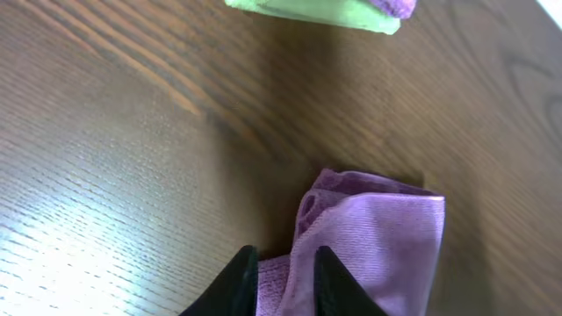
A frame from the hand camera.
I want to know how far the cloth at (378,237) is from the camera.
Approximately 21.8 centimetres.
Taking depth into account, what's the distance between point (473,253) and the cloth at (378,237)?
Approximately 17.4 centimetres.
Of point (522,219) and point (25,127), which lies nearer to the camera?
Point (25,127).
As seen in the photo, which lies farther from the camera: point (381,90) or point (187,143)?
Point (381,90).
